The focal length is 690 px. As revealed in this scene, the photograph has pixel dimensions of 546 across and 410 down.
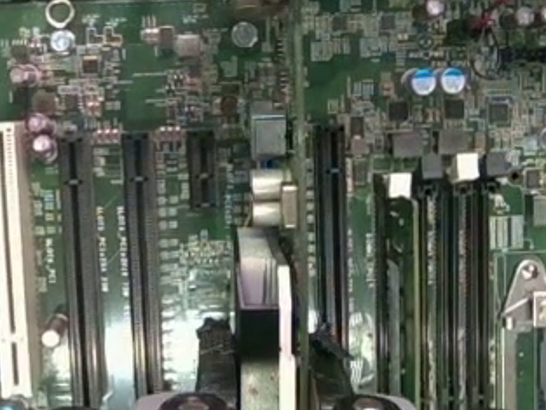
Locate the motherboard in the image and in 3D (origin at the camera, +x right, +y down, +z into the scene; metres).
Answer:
(150, 96), at (-0.039, -0.035, 0.218)

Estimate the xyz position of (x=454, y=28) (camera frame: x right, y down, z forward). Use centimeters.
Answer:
(5.8, -5.7, 21.9)

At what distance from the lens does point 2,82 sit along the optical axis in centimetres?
21.2

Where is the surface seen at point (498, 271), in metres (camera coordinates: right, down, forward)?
(0.075, 0.022, 0.237)

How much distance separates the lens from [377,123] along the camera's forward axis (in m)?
0.226

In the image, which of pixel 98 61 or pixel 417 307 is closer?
pixel 98 61

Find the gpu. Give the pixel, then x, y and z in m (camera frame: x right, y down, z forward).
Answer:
(264, 342), at (-0.002, 0.026, 0.134)

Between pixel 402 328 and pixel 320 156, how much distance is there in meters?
0.065

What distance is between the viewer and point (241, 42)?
21.7 cm

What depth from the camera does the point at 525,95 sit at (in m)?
0.228

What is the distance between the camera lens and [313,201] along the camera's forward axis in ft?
0.741

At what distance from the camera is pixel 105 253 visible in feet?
0.735

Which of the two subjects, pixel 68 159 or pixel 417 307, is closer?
pixel 68 159

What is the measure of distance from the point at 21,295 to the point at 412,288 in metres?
0.126

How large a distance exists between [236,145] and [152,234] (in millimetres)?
40

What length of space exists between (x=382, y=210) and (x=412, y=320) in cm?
3.9

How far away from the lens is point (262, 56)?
0.219m

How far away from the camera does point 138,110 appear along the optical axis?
0.715 feet
